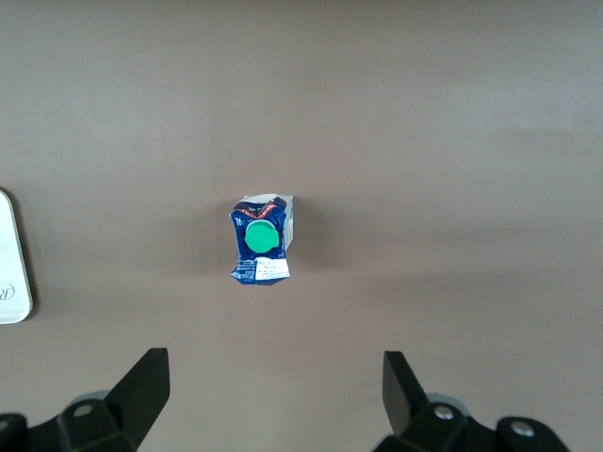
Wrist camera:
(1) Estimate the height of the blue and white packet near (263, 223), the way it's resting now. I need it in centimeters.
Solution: 19.2 cm
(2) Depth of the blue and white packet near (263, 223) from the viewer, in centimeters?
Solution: 37.0 cm
